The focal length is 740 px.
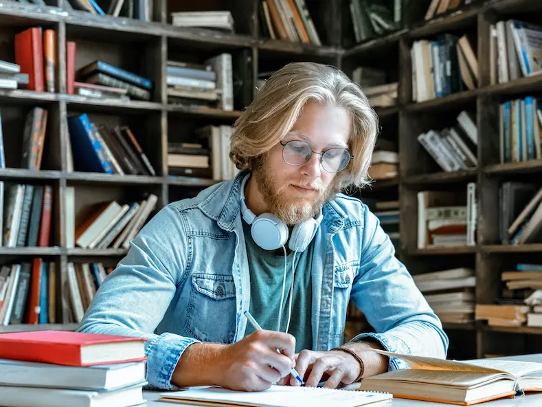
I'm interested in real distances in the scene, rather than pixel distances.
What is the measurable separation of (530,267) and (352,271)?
1.57 meters

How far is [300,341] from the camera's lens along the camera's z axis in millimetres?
1896

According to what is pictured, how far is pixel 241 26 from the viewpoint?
4133mm

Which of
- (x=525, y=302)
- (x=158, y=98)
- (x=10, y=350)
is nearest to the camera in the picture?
(x=10, y=350)

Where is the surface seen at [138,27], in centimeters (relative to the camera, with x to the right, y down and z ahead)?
(-66, -87, 371)

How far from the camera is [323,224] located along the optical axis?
1.96 m

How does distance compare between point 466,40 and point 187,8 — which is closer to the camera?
point 466,40

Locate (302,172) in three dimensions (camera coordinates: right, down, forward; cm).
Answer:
(8, -8, 181)

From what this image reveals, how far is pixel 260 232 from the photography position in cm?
180

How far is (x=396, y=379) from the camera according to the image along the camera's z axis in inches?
51.3

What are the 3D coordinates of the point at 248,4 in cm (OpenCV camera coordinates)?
(-12, -109, 407)

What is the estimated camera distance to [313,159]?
180 centimetres

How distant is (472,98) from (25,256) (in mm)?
2258

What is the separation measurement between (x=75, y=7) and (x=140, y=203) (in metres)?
1.00

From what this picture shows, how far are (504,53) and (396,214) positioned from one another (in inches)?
40.0

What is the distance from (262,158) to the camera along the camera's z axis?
1.93 m

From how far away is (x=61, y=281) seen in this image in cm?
348

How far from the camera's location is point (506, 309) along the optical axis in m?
3.22

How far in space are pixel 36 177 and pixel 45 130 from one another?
305mm

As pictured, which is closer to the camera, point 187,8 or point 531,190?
point 531,190

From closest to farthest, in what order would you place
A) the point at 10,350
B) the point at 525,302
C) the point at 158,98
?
the point at 10,350 < the point at 525,302 < the point at 158,98

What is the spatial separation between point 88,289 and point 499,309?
1.91 metres

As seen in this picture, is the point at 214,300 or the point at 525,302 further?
the point at 525,302
